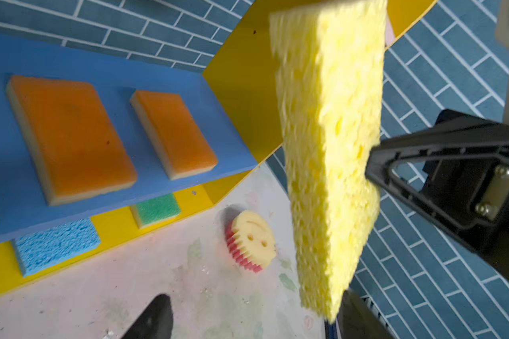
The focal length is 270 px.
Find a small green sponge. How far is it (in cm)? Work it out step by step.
Location: (161, 208)
Endpoints: (134, 217), (177, 203)
Size in the image = √((177 − 134)² + (217 − 203)²) = 45 px
Real size ≈ 6.9 cm
Distance from the camera = focal length × real size ÷ size in the image = 270 × 6.9 ÷ 45 = 41.4 cm
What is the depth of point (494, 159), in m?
0.130
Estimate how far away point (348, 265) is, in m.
0.127
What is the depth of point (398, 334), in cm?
71.9
